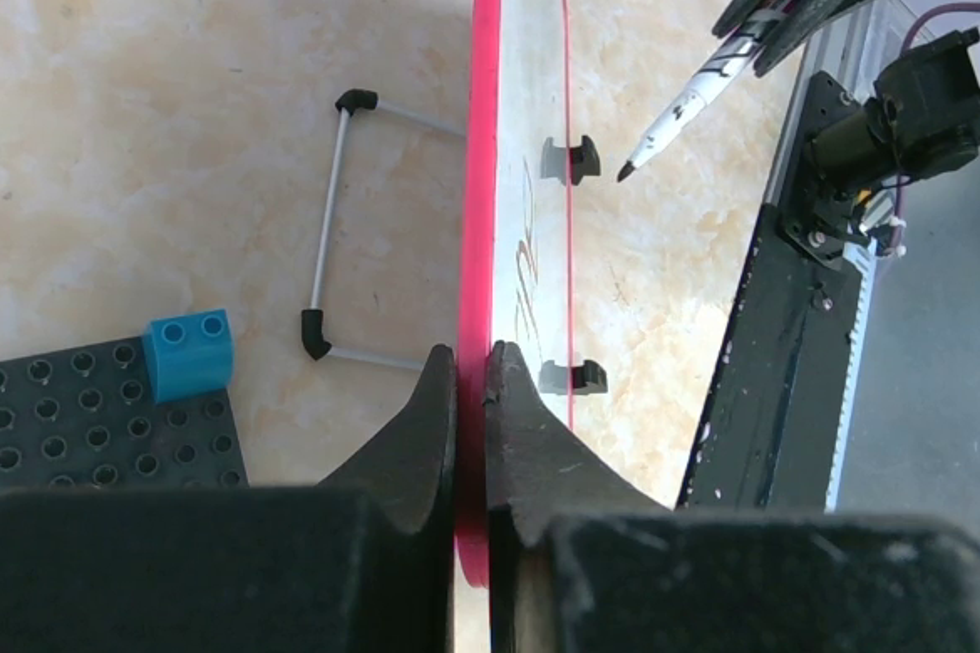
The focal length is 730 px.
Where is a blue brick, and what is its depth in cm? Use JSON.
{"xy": [186, 342], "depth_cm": 30.0}
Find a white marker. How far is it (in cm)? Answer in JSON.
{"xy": [729, 62], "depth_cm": 22.1}
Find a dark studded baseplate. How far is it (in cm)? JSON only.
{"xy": [49, 419], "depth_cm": 29.2}
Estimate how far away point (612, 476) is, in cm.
8.5
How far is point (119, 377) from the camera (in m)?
0.312
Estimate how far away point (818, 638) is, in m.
0.031
